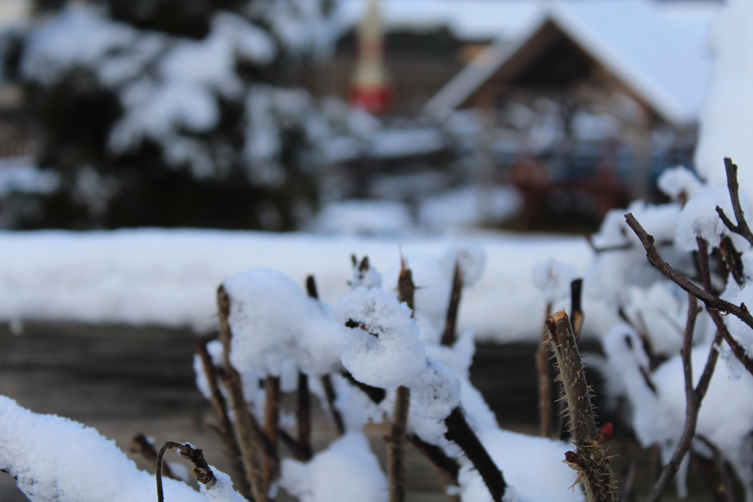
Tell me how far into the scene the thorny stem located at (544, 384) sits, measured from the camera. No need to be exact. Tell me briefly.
The camera is separated from the thorny stem located at (544, 384) by 24 in.
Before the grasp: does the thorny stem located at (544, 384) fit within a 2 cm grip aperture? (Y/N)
Y
